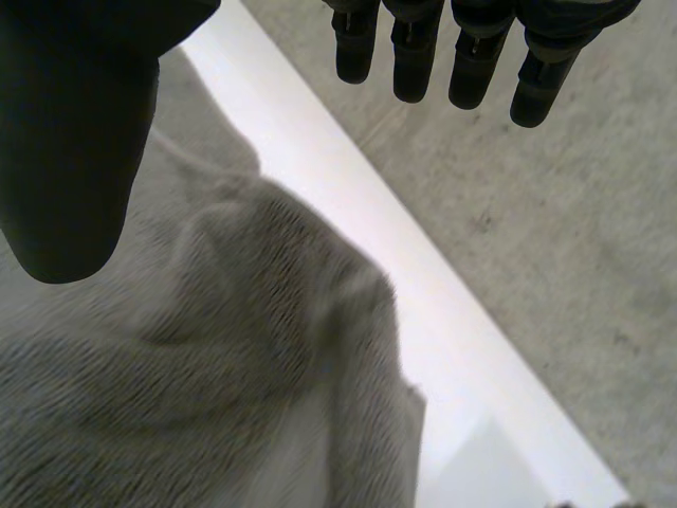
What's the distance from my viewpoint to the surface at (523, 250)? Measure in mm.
About 525 millimetres.
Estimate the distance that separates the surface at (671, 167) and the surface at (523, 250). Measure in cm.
About 17.1 centimetres.
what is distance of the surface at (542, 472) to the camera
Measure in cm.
About 39.1 centimetres.
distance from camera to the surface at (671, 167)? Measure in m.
About 0.435 metres.
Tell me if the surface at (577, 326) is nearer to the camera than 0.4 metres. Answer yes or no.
No.
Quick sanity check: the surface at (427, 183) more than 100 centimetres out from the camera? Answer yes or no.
No.
